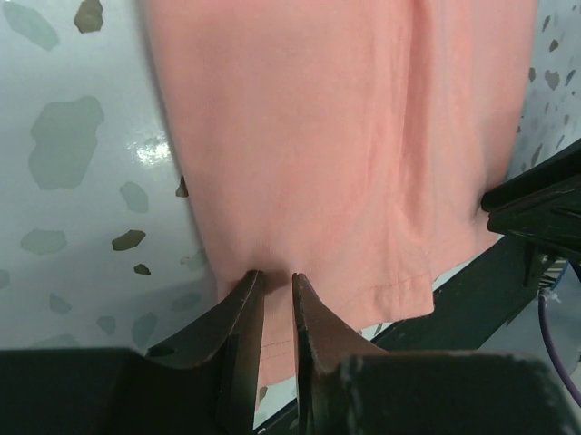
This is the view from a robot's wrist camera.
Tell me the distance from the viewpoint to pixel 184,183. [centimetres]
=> 12.0 centimetres
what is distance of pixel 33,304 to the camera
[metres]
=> 0.104 metres
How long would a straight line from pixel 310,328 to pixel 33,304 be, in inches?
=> 3.3 inches
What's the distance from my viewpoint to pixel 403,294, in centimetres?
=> 20.3 centimetres
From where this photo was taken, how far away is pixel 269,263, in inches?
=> 5.8 inches
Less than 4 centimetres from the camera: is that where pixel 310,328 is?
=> No
